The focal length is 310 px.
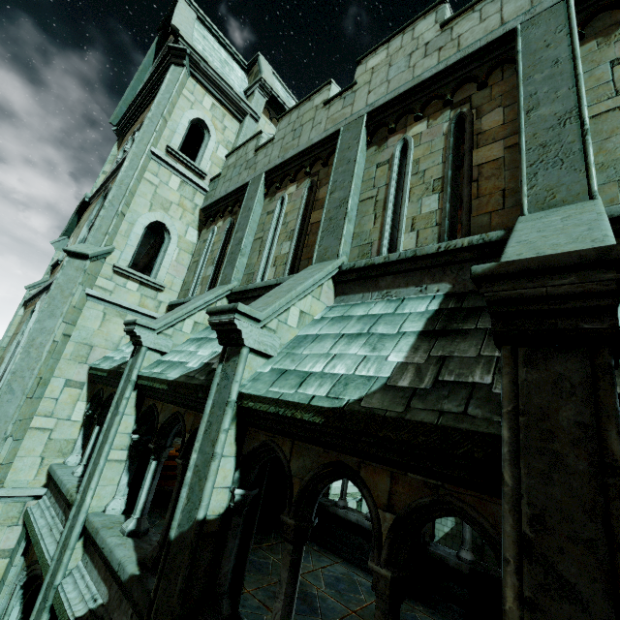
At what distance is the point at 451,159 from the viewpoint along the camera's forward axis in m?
4.76

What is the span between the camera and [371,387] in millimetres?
2734

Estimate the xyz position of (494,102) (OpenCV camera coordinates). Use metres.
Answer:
(2.77, -3.12, 4.65)

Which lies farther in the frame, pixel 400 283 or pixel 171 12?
pixel 171 12

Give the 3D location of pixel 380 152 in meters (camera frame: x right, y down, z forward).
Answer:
(1.35, -3.03, 5.96)

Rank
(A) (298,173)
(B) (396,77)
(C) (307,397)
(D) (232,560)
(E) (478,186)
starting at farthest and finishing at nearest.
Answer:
(A) (298,173) > (B) (396,77) > (E) (478,186) > (D) (232,560) > (C) (307,397)

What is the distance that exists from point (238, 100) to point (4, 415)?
12.2 meters

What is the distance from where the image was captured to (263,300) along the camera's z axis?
4.44 m

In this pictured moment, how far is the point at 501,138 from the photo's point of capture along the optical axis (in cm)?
436

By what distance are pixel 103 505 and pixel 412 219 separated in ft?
23.0

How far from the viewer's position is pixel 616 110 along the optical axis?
3518 millimetres

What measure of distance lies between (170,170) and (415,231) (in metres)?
8.85

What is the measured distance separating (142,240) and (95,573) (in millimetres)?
10963

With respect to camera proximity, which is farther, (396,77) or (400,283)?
(396,77)

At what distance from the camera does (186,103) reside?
35.3 ft

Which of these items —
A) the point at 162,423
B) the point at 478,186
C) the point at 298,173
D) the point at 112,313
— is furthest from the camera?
the point at 112,313

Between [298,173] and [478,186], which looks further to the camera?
[298,173]

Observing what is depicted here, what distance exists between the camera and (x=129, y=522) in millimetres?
4727

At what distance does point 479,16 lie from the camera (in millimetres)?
5238

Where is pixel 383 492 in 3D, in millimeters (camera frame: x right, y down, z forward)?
(587, 1465, 2486)

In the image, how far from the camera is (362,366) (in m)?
3.09

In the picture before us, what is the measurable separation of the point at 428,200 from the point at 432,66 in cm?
280

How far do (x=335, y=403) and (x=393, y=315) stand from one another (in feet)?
5.20
